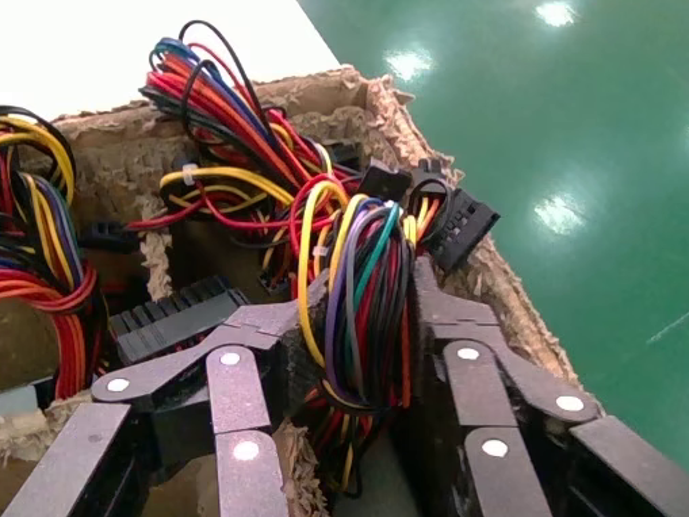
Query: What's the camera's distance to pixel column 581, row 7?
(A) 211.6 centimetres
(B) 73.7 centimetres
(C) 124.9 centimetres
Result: (A)
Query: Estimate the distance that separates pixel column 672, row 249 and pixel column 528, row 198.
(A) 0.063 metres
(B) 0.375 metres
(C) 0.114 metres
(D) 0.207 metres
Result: (B)
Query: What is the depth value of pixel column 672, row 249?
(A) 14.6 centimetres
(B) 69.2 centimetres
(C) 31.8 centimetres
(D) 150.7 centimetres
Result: (D)
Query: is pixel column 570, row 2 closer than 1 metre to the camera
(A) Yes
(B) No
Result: (B)
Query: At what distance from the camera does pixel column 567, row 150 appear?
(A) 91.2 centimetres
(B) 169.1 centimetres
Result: (B)
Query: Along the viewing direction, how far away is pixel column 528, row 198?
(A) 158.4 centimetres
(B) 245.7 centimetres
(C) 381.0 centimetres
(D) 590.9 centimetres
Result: (A)
